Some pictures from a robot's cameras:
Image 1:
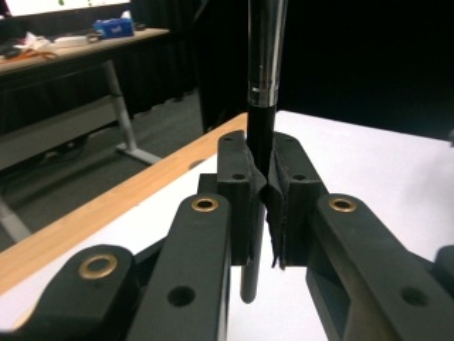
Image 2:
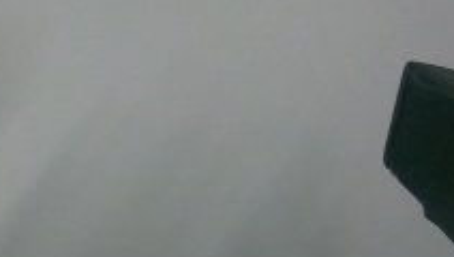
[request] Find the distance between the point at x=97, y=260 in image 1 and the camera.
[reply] The camera is 0.062 metres from the point at x=97, y=260 in image 1.
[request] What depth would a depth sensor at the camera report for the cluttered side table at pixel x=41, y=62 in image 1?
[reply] Depth: 1.016 metres.
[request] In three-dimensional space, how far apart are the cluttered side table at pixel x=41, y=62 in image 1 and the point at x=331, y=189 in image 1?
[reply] Just about 1.022 metres.
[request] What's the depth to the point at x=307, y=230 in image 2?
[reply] Approximately 0.157 metres.
